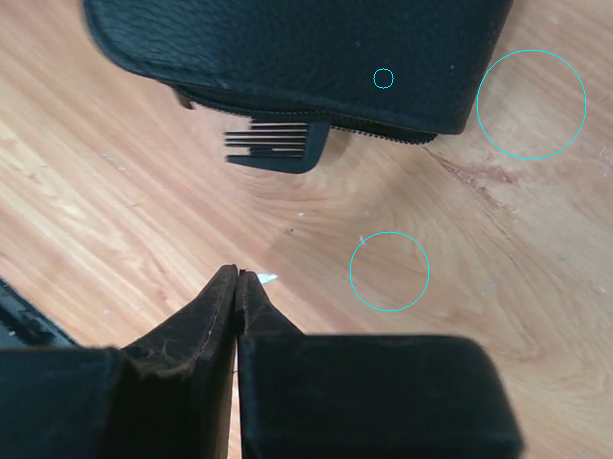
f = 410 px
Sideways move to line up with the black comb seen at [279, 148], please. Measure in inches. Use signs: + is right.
0.6
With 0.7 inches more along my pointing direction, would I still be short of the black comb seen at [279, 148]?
yes
